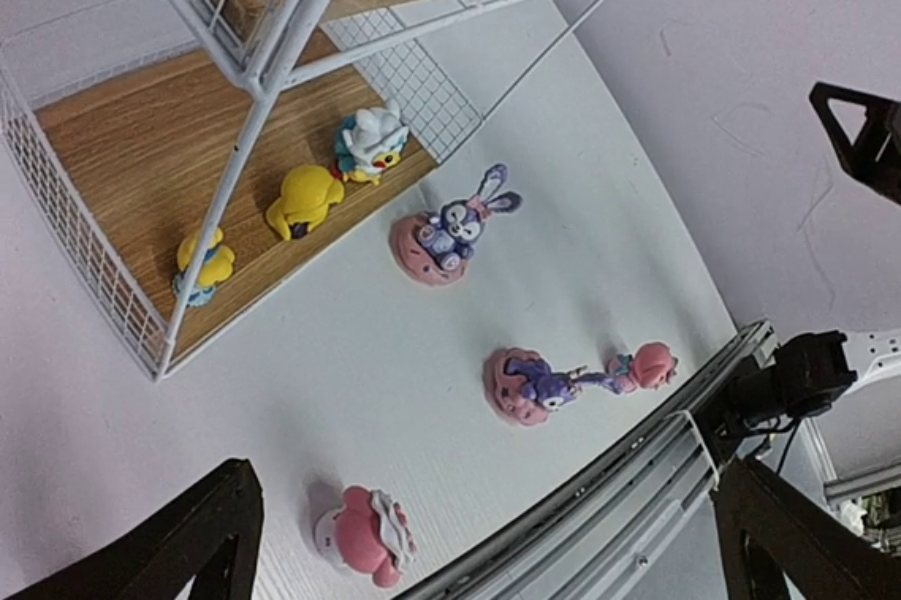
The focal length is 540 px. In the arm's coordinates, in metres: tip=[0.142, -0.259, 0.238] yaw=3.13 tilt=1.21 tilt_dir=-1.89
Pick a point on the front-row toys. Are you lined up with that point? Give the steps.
Front-row toys: at (531, 383)
Going straight down, the gripper lands at: (216, 520)
Gap right in the picture ≈ 0.195 m
Gap up in the picture ≈ 0.125 m
Picture right, in the arm's axes = (cos(yaw), sin(yaw)) = (cos(3.13), sin(3.13)) = (-1.000, 0.012)
Picture up, in the arm's axes = (-sin(yaw), cos(yaw)) = (-0.012, -1.000)
Move = gap right · picture right + gap up · picture up = 0.195 · (-1.000, 0.012) + 0.125 · (-0.012, -1.000) = (-0.197, -0.123) m
Target = tip + move = (0.142, -0.259) + (-0.197, -0.123) = (-0.055, -0.382) m
Length of the move = √((-0.197)² + (-0.123)²) = 0.232 m
Lined up (within 0.02 m)? 0.232 ≥ 0.02, so no
